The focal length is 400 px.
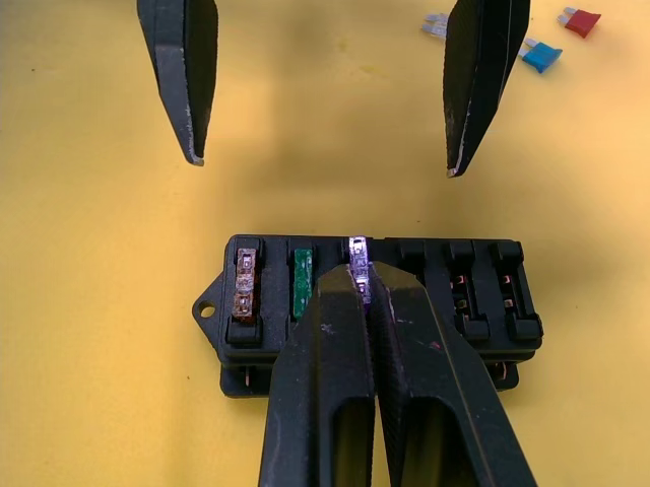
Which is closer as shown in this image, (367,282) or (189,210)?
(367,282)

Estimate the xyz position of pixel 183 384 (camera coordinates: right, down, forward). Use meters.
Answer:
(-0.042, 0.043, 0.116)

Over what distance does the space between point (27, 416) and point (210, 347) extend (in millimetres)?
51

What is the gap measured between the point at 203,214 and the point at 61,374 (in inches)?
2.51

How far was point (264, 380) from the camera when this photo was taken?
11.0cm

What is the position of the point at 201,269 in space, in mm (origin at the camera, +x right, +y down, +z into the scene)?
(-41, 10, 130)

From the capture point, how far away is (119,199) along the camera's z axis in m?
0.137

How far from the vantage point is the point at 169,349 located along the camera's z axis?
0.119m

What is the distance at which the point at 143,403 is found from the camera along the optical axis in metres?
0.112

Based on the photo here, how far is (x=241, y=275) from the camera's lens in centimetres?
10.8

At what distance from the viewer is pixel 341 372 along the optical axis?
0.201 feet

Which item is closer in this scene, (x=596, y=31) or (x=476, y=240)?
(x=476, y=240)

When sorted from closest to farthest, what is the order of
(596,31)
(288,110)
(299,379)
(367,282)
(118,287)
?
(299,379)
(367,282)
(118,287)
(288,110)
(596,31)

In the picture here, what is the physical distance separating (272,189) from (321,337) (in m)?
0.087

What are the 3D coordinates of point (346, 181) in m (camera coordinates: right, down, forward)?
(0.008, -0.022, 0.150)

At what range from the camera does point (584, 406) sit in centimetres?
12.4

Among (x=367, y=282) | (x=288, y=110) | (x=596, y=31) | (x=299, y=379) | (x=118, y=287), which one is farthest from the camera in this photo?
(x=596, y=31)

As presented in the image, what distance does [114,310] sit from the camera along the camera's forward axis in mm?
122

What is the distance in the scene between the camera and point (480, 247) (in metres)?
0.119

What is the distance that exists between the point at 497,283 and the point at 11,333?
0.144 metres

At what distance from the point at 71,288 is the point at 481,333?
123 mm

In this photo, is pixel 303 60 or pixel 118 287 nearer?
pixel 118 287

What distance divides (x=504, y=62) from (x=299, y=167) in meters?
0.077
